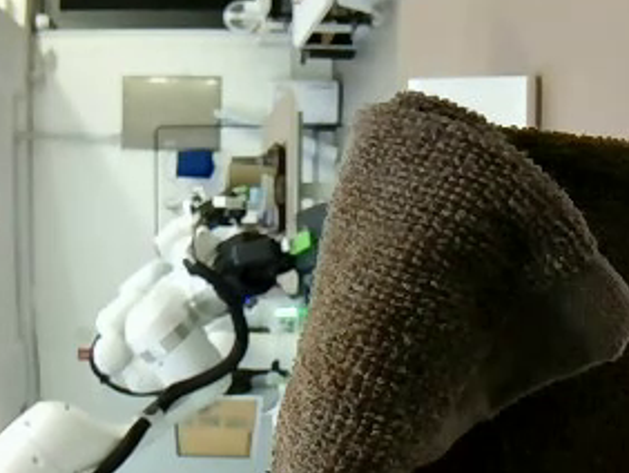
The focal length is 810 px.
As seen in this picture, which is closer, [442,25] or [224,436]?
[442,25]

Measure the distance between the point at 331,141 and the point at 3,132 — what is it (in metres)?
2.375

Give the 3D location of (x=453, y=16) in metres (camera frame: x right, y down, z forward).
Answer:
(0.153, -0.241, 0.866)

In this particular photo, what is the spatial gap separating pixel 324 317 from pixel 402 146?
29 millimetres

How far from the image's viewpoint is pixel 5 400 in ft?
17.014

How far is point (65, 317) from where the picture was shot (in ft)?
19.881

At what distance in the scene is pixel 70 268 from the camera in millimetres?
6083

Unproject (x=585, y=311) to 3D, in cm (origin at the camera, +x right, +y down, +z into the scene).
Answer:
(4.3, 1.1, 12.3)

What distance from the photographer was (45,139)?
20.041ft

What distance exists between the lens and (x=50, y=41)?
20.159 feet

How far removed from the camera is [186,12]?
20.571ft

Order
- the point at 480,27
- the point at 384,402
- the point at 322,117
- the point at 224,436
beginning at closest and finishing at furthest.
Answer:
the point at 384,402, the point at 480,27, the point at 224,436, the point at 322,117

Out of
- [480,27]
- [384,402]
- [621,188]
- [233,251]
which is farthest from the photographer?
[233,251]

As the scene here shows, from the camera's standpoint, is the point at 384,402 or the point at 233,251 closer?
the point at 384,402

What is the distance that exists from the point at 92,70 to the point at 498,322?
21.162 feet

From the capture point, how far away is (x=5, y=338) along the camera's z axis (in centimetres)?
528.5

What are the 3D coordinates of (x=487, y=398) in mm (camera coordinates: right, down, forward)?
(27, 25, 125)

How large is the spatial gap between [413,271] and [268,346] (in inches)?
92.03

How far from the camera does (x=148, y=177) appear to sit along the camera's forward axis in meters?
6.195

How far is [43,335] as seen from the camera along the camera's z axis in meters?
6.032

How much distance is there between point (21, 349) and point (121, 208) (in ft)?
4.334

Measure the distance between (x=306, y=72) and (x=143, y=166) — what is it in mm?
1440

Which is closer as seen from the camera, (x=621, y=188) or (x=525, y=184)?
(x=525, y=184)
